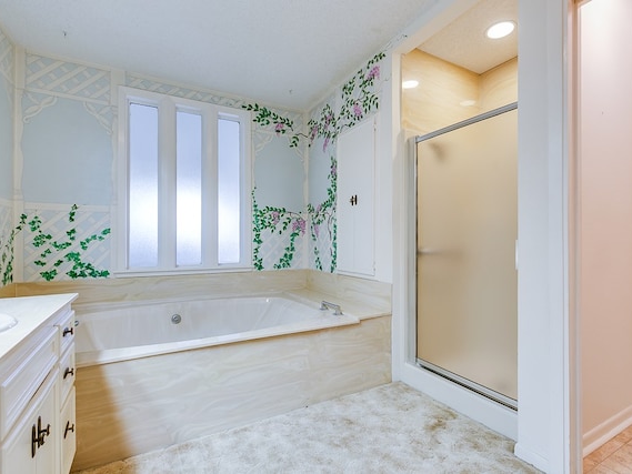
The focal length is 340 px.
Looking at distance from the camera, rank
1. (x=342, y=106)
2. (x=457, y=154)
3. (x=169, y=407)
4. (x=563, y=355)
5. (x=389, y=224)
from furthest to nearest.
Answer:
(x=342, y=106)
(x=389, y=224)
(x=457, y=154)
(x=169, y=407)
(x=563, y=355)

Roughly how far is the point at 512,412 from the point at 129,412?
1.84 metres

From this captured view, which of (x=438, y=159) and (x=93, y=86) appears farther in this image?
(x=93, y=86)

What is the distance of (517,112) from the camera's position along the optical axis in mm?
1597

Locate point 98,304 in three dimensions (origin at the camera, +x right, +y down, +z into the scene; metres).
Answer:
(-1.63, 0.51, 2.58)

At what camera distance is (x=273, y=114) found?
10.8 feet

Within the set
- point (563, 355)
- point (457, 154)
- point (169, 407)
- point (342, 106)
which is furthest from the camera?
point (342, 106)

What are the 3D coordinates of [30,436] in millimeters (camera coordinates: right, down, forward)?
(-761, 534, 922)

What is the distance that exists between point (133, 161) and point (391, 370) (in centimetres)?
256

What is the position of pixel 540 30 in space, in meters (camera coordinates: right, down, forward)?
(0.96, -0.89, 1.41)

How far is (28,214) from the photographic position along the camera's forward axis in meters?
2.41

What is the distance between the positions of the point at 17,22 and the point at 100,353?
2.07 metres

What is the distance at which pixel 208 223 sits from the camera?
3.00m

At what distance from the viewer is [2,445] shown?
752 mm

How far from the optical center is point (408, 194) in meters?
2.33

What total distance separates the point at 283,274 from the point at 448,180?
6.04 feet

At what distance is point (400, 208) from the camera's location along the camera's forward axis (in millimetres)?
2330

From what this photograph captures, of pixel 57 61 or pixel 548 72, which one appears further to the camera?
pixel 57 61

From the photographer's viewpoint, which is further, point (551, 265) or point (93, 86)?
point (93, 86)

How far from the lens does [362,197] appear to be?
8.62 ft

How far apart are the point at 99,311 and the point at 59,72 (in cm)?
176

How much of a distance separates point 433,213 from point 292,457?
5.17 feet

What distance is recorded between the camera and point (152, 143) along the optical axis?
9.31 feet
